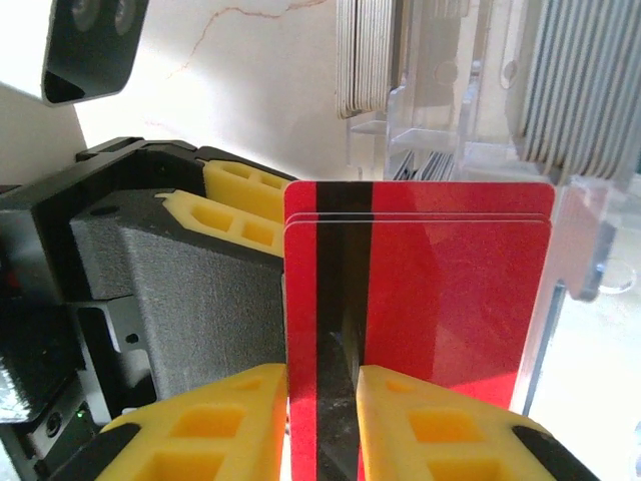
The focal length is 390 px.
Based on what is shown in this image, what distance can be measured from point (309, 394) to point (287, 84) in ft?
0.46

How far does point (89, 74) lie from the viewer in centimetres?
10.0

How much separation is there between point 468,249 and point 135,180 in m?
0.10

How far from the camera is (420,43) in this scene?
0.14 metres

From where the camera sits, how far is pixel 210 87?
20.9 centimetres

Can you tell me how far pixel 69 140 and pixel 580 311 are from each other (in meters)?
0.18

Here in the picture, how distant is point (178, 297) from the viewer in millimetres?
88

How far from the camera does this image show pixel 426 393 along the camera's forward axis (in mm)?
75

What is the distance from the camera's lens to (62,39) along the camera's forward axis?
8.5 centimetres

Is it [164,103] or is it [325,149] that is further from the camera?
[164,103]

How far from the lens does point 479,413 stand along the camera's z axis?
0.07 meters

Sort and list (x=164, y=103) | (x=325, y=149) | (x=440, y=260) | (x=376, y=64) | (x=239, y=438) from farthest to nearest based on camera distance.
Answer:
(x=164, y=103) > (x=325, y=149) > (x=376, y=64) > (x=440, y=260) > (x=239, y=438)

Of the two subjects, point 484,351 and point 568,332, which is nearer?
point 484,351

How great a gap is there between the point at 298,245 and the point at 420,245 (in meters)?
0.03

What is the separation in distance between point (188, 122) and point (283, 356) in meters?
0.18

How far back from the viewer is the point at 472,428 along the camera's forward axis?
0.07 metres

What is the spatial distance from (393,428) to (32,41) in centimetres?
10.2

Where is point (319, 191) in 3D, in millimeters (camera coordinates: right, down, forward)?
(0, -10, 80)

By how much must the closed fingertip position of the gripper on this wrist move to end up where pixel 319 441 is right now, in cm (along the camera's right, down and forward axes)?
(-0.1, 1.6, 0.3)

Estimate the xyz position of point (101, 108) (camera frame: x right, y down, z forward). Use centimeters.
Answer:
(-15.0, -9.1, 27.0)

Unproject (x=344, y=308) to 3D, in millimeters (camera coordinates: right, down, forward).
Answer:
(6, 15, 85)

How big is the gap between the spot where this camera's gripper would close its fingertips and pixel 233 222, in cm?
4.5

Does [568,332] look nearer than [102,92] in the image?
No

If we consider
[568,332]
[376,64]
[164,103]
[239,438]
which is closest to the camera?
[239,438]

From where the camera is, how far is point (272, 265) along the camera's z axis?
0.287 feet

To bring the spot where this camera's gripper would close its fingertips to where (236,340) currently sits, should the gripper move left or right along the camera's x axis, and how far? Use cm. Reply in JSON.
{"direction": "left", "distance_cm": 2.1}

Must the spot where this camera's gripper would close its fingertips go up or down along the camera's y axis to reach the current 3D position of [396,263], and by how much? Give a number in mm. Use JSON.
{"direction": "up", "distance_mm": 29}
